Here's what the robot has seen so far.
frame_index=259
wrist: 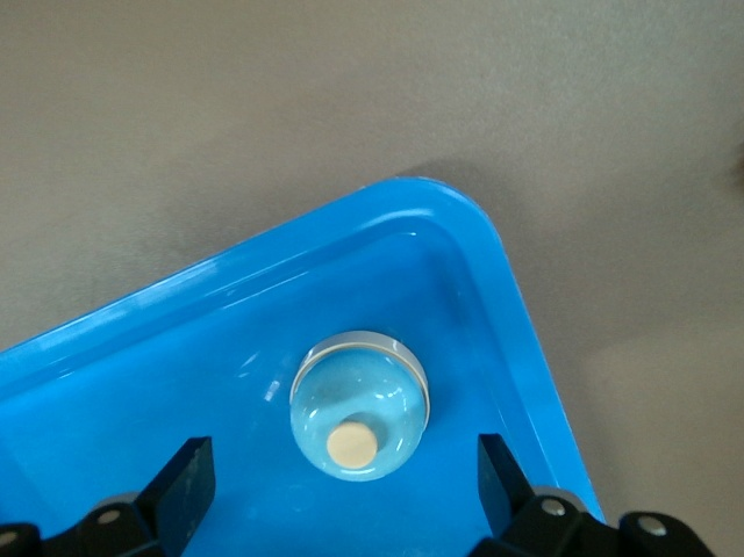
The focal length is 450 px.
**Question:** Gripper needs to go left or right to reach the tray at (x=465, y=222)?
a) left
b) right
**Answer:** b

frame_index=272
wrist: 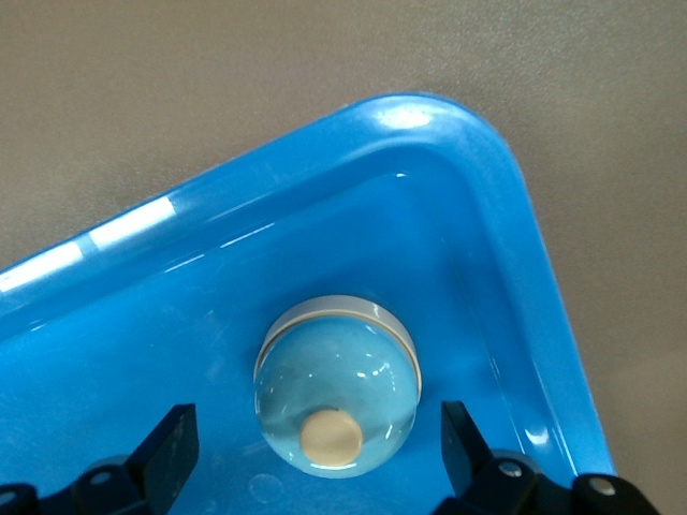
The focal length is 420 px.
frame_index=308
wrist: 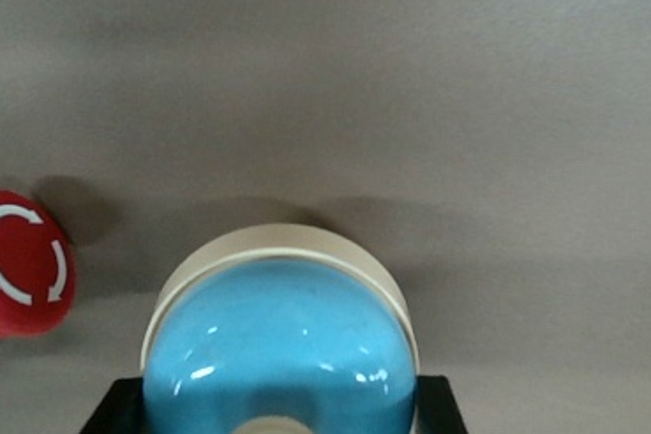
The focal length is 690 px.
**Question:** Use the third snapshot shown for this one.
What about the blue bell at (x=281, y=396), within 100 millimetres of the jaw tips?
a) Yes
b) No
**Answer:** a

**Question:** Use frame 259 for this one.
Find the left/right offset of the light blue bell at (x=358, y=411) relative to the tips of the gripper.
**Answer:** right by 5 millimetres

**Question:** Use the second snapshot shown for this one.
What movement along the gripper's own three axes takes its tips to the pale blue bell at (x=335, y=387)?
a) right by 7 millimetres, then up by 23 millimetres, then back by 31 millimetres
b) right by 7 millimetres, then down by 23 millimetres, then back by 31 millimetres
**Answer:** a

